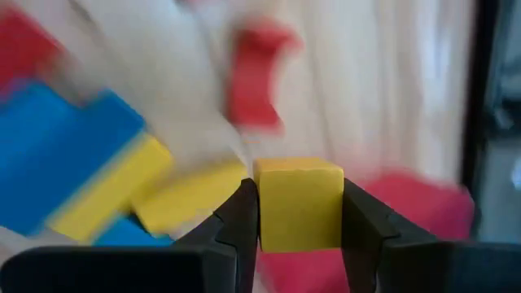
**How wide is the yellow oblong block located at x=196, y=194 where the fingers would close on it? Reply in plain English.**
The yellow oblong block located at x=196, y=194: about 3.0 cm.

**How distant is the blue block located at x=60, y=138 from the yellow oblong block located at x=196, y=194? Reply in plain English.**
Looks like 8.2 cm.

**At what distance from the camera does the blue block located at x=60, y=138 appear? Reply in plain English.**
It's about 13.5 cm away.

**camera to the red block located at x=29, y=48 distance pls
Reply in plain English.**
11.8 cm or so.

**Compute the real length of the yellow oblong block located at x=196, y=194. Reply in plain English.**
Around 7.5 cm, longest side.

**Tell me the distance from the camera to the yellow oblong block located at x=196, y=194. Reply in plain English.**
Roughly 17.8 cm.

